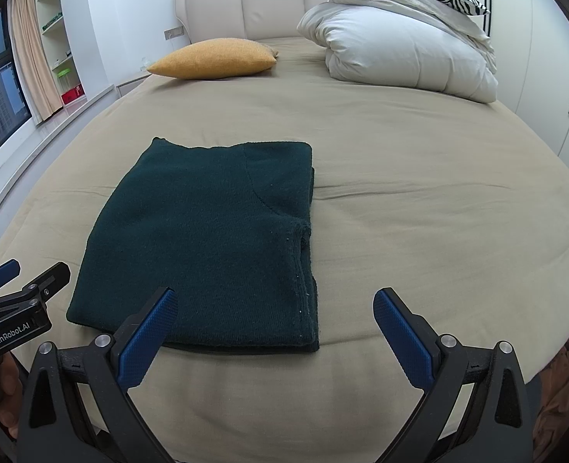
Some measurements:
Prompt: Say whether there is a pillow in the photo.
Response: Yes, there is.

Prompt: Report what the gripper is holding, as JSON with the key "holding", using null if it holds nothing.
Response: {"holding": null}

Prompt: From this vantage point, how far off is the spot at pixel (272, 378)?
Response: Approximately 14.7 centimeters

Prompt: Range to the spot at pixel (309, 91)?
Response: Approximately 49.1 centimeters

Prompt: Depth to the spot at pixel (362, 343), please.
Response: Approximately 16.0 centimeters

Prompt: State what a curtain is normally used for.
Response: A curtain is normally used to cover a window to block light or give privacy.

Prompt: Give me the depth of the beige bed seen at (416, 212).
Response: Approximately 24.1 centimeters

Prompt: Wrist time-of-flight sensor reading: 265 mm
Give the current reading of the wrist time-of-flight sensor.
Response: 265 mm

